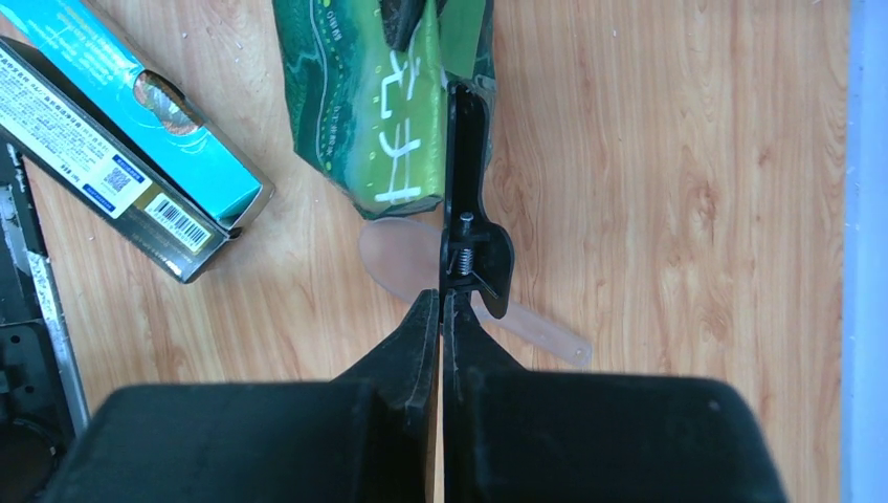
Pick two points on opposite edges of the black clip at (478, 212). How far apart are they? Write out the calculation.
True span ≈ 5.9 cm
Opposite edges: (476, 289), (483, 99)
Span in pixels = √((483 − 476)² + (289 − 99)²) = 190 px
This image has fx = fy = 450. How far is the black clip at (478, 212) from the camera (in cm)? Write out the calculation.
Distance from the camera = focal length × true span ÷ span in pixels = 450 × 5.9 ÷ 190 = 14.0 cm
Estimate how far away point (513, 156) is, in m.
0.383
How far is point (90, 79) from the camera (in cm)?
28.5
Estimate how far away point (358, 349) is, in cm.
38.6
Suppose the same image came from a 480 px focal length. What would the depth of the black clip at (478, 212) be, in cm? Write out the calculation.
Distance from the camera = focal length × true span ÷ span in pixels = 480 × 5.9 ÷ 190 = 14.9 cm
